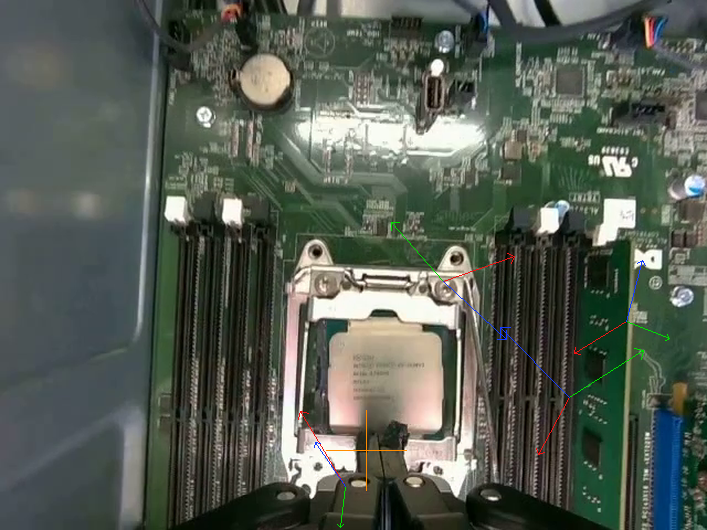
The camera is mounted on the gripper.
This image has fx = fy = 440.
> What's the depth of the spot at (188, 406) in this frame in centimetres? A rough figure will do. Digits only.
17
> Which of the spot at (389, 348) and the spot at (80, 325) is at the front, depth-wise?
spot at (80, 325)
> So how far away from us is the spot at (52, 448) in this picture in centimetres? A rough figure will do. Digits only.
12
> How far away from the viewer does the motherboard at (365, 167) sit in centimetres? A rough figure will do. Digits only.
18
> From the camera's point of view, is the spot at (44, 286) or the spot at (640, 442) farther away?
spot at (640, 442)
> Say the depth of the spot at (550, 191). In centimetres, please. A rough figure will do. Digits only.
18
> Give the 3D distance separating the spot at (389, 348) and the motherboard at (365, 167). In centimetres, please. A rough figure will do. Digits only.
7
